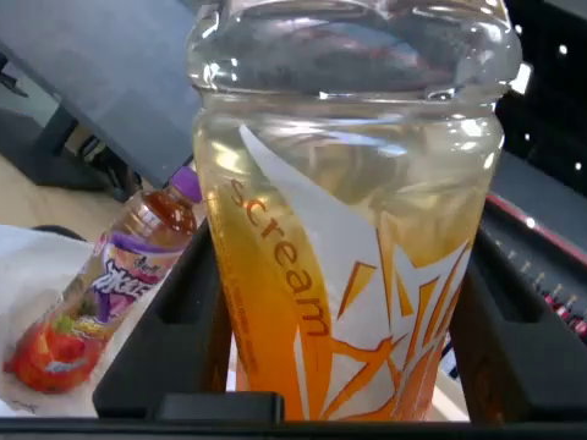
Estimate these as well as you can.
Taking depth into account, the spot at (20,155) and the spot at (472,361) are 80.6 centimeters apart.
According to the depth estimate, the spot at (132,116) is 70.6 centimeters from the camera.
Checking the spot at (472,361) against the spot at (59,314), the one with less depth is the spot at (472,361).
